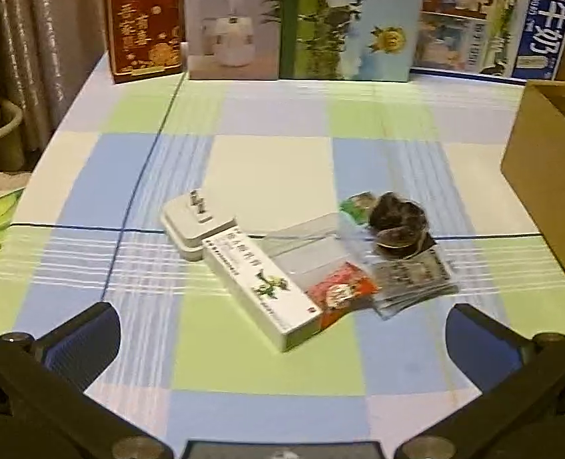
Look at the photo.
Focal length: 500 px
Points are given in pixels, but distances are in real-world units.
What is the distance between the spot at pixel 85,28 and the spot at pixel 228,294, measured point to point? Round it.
Best guess: 147 centimetres.

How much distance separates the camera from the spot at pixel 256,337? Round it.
About 41 centimetres from the camera.

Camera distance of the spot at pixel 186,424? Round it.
The depth is 35 centimetres.

